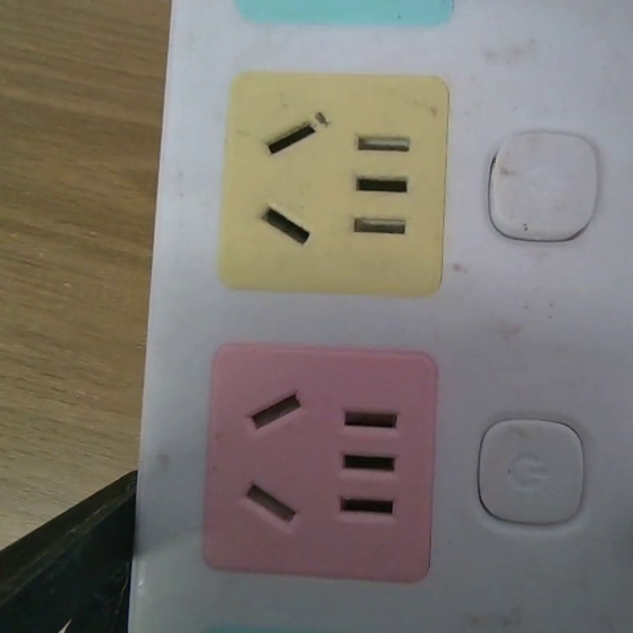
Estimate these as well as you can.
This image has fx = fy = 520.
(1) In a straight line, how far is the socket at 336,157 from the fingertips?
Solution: Approximately 60 millimeters.
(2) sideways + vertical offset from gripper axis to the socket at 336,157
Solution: 7 millimeters left, 60 millimeters up.
